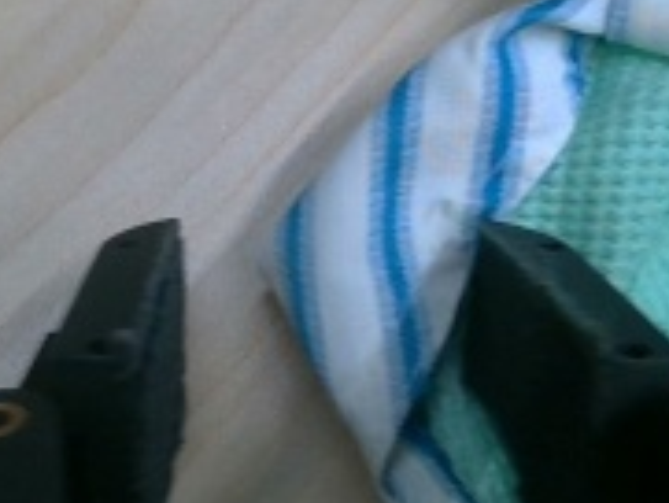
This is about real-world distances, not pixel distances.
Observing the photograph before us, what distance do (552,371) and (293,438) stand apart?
0.04 meters

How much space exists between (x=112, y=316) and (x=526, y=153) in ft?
0.19

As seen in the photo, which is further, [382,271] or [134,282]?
[382,271]

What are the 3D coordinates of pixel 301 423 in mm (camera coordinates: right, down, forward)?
(-5, 24, 111)

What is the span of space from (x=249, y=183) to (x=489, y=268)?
4.5 centimetres

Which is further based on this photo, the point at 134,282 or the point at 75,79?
the point at 75,79

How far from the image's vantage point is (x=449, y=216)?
106 millimetres

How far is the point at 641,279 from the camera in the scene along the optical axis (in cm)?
9.7

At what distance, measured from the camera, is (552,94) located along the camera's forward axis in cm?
11.3

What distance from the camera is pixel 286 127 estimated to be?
0.414 feet

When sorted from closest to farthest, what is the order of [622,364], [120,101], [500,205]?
[622,364], [500,205], [120,101]

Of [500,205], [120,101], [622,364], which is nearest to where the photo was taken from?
[622,364]

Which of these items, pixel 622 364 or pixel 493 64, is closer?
pixel 622 364

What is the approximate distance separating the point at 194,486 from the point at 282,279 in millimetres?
30

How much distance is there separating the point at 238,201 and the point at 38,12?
4.7cm

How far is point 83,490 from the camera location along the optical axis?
0.235 ft

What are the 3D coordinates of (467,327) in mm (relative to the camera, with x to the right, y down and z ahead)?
(16, 9, 97)

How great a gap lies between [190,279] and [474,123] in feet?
0.15

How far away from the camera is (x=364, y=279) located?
0.351 ft

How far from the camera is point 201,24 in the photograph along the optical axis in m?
0.13

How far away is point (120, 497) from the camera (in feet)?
0.23

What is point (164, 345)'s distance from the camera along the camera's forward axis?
0.08 metres

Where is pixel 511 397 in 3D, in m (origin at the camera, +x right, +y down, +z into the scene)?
(0.018, 0.015, 0.086)
